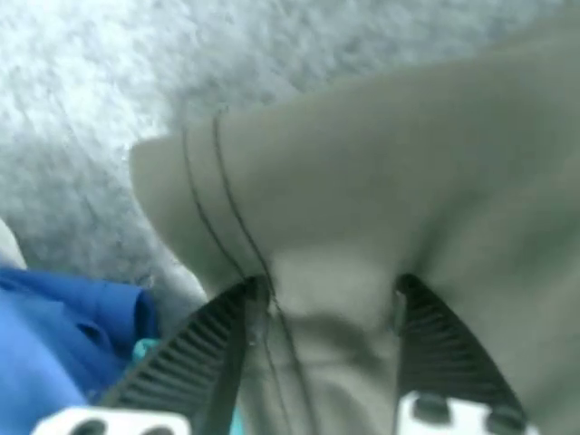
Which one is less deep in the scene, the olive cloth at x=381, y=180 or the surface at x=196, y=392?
surface at x=196, y=392
